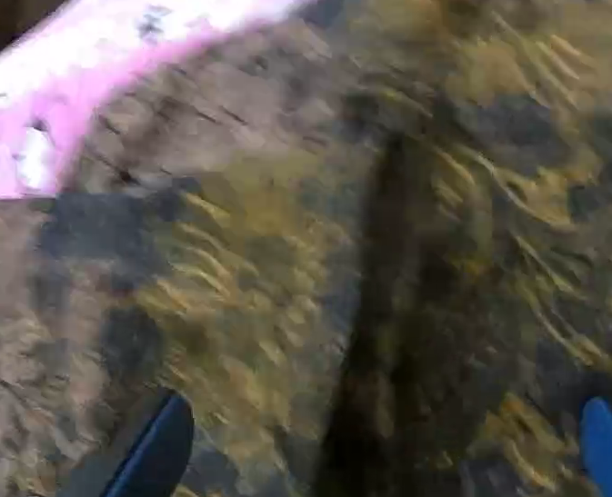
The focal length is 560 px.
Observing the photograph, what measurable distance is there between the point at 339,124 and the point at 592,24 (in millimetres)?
64

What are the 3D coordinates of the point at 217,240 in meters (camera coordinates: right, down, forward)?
(-0.023, -0.002, 0.141)

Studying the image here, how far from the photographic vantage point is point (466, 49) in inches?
4.77

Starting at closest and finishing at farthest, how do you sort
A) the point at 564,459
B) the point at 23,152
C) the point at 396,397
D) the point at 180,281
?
1. the point at 564,459
2. the point at 396,397
3. the point at 180,281
4. the point at 23,152

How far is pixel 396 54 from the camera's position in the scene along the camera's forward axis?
5.00 inches

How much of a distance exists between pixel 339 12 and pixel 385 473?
114 millimetres

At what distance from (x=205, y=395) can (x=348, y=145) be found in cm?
6.7

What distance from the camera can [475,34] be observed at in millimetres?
121

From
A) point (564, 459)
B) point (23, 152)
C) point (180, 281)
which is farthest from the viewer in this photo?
point (23, 152)

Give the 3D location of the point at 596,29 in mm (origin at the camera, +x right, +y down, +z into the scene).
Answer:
(64, -50, 106)

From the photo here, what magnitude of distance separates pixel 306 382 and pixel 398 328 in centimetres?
2.1

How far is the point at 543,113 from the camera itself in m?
0.107

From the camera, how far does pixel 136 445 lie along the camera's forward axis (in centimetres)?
8.5

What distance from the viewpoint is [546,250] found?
3.86 inches

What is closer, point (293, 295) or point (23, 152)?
point (293, 295)

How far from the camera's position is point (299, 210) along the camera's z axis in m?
0.126

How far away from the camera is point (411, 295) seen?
0.357 ft

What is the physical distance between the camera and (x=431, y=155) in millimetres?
118

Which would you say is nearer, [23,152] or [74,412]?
[74,412]

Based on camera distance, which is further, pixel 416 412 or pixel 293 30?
pixel 293 30

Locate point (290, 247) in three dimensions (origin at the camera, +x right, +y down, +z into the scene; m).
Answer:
(-0.004, 0.000, 0.125)

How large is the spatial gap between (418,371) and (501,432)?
0.81 inches
